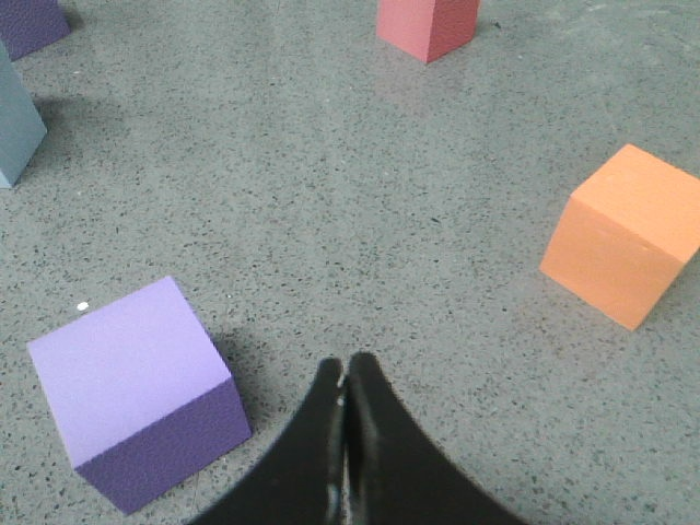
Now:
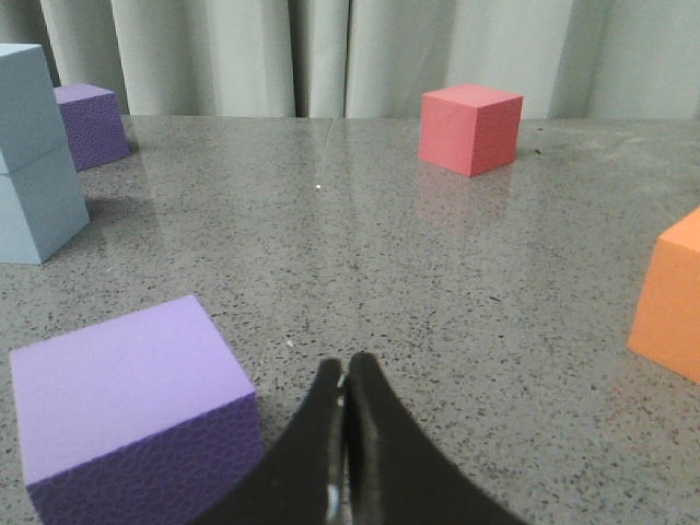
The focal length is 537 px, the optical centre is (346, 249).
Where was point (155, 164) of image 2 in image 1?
[100, 46]
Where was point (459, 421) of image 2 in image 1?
[395, 345]
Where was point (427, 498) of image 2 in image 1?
on the gripper
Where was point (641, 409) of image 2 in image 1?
[538, 328]
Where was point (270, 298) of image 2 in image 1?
[235, 224]
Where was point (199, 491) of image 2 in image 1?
[197, 437]
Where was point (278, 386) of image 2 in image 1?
[249, 318]
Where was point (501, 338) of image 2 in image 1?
[436, 263]
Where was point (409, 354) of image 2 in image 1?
[358, 282]
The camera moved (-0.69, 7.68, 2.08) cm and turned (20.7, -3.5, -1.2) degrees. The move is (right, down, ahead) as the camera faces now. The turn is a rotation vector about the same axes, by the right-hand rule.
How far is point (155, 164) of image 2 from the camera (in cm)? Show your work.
Same point in image 1: (100, 46)
Lens distortion: small
Without the rotation = (100, 46) rotated by (-20.7, 3.5, 1.2) degrees = (155, 247)
Parallax in y = 247 - 164 = 83 px
Pixels from centre = 247 - 249 = -2 px
Depth = (focal length · move down - pixels from centre · move ahead) / parallax = (537 · 7.68 - (-2) · 2.08) / 83 = (4124.16 - (-4.16)) / 83 = 4128.32 / 83 = 49.7 cm
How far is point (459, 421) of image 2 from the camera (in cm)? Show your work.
Same point in image 1: (395, 345)
Lens distortion: small
Without the rotation = (395, 345) rotated by (-20.7, 3.5, 1.2) degrees = (434, 573)
Parallax in y = 573 - 421 = 152 px
Pixels from centre = 573 - 249 = 324 px
Depth = (focal length · move down - pixels from centre · move ahead) / parallax = (537 · 7.68 - 324 · 2.08) / 152 = (4124.16 - 673.92) / 152 = 3450.24 / 152 = 22.7 cm
